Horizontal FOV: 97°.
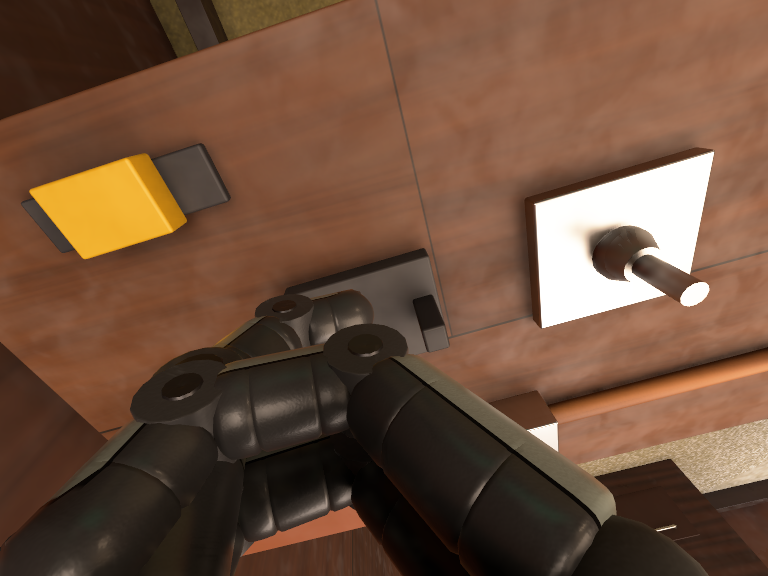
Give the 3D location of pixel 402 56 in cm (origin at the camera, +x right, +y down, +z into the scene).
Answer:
(1.1, -13.2, 19.2)

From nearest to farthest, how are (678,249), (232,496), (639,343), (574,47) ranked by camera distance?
1. (232,496)
2. (574,47)
3. (678,249)
4. (639,343)

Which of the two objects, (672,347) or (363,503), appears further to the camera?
(672,347)

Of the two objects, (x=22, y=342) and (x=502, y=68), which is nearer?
(x=502, y=68)

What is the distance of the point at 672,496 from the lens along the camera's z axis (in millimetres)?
1662

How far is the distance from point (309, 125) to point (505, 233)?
0.506 feet

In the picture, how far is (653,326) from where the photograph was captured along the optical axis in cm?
30.7

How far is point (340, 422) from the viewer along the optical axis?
6.4 cm

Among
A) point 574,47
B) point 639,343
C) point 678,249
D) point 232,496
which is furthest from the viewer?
point 639,343

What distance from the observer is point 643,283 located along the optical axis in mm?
264

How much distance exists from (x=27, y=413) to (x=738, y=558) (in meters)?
2.369

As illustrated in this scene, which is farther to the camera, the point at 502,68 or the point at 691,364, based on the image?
the point at 691,364

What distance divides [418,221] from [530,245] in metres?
0.086

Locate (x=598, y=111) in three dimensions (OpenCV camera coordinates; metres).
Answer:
(0.136, -0.112, 0.215)

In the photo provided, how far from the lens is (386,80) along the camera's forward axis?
0.197m

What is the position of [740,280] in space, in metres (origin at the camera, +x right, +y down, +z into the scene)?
(0.305, -0.006, 0.289)

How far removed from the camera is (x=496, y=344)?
0.302 m

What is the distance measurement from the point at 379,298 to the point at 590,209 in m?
0.158

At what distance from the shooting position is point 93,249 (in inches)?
7.94

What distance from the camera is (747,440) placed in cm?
178.3

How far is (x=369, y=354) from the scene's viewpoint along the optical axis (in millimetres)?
66

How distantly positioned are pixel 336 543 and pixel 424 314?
3.200 feet

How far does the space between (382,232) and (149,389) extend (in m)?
0.195
